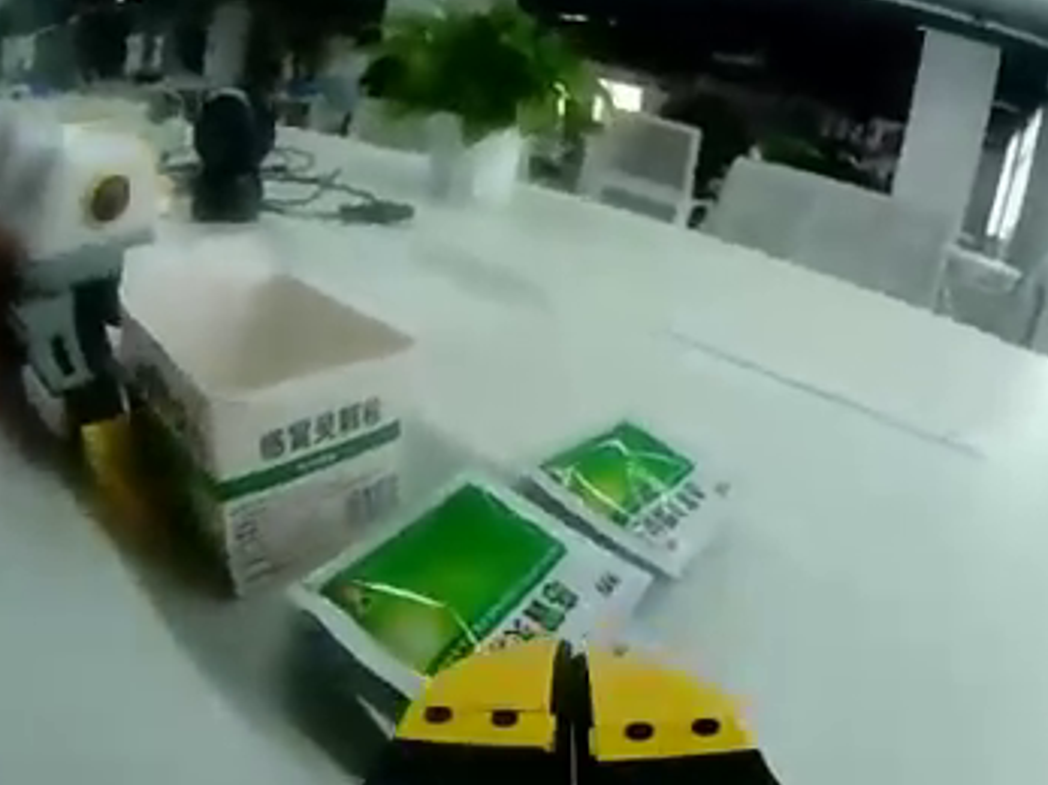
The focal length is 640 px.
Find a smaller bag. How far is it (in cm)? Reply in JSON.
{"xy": [623, 487], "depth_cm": 23.7}
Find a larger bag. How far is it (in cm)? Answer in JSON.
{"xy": [454, 578], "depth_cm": 16.0}
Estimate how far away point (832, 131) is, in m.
4.167
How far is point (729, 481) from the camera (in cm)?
27.2
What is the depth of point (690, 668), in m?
0.190
